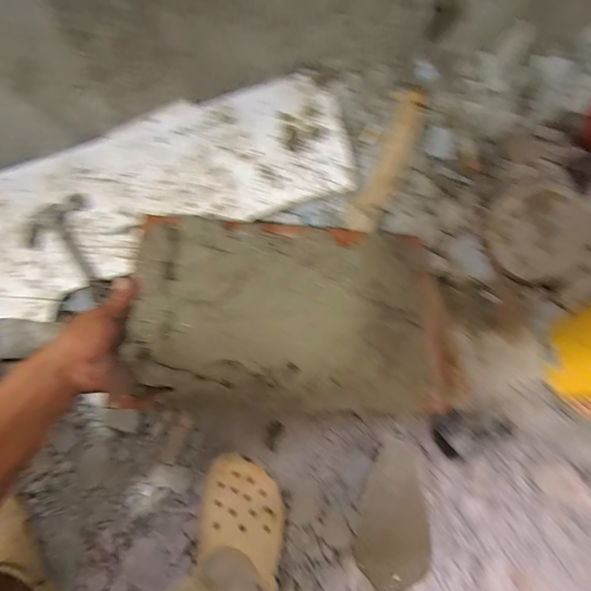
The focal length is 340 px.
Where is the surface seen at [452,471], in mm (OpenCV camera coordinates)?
(225, 253, 493)

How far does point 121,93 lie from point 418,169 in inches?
18.20

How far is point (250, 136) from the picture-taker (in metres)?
0.525

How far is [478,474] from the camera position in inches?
19.24

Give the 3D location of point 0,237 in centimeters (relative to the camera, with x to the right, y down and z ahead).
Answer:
(-44.9, -8.8, 52.4)

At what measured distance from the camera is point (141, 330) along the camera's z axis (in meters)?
0.396

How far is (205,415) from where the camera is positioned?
512 millimetres

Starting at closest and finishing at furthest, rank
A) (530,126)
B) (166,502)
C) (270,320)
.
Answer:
(270,320) < (166,502) < (530,126)

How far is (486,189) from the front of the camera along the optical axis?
56.0 cm

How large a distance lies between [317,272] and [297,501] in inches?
13.04

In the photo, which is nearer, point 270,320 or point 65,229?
point 270,320

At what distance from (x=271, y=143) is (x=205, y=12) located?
0.170 m

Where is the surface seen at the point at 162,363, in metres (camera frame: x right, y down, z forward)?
(-0.147, 0.075, 0.381)

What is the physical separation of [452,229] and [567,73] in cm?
38.9

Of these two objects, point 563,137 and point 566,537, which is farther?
point 563,137

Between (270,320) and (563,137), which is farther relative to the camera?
(563,137)

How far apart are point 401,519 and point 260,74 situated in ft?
2.082

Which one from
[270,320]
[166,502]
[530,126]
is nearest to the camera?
[270,320]

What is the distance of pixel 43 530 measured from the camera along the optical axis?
0.498m

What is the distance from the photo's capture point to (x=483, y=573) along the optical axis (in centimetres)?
45.7

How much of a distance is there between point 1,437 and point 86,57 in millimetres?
449

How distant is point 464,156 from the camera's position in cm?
56.6

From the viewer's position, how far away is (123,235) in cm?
51.3
